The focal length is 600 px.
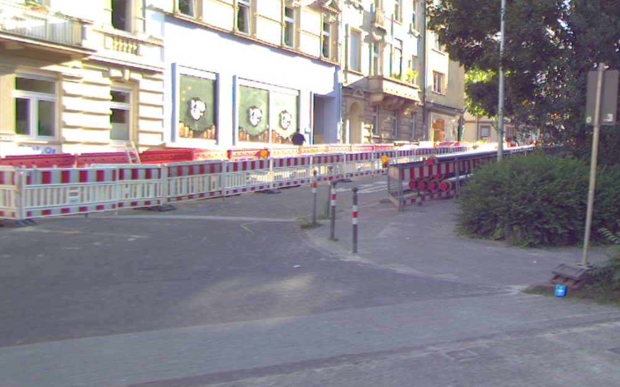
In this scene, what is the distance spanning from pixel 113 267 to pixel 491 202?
6.30 metres

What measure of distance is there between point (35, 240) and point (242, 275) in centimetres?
428

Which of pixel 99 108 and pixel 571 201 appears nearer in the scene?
pixel 571 201

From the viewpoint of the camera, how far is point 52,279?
762 cm

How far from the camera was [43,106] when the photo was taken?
20423 mm

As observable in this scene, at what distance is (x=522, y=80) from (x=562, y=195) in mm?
4488

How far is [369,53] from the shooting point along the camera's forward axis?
35.8 metres

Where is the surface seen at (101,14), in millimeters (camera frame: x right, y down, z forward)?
(-6714, -5699, 21303)

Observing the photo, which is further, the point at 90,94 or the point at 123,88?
the point at 123,88

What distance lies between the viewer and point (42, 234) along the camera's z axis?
36.6 ft

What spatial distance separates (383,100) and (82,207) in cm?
2570

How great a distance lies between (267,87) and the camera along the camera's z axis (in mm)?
28306

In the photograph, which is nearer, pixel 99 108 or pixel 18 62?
pixel 18 62

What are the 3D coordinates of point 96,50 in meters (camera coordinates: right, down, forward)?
(-6.78, -4.48, 21.07)

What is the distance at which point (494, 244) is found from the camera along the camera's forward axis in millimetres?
10102

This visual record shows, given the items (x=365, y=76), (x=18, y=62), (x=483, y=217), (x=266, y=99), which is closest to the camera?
(x=483, y=217)

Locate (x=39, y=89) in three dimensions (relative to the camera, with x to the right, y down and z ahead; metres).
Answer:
(-7.93, -3.01, 19.78)

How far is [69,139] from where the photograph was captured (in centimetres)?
2033

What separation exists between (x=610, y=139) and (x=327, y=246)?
6.18 metres

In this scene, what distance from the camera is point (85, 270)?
326 inches

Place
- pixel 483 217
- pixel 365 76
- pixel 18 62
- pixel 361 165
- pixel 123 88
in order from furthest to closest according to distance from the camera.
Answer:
pixel 365 76, pixel 361 165, pixel 123 88, pixel 18 62, pixel 483 217

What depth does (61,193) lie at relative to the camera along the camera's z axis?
13.4 meters

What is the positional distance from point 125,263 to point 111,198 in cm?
617
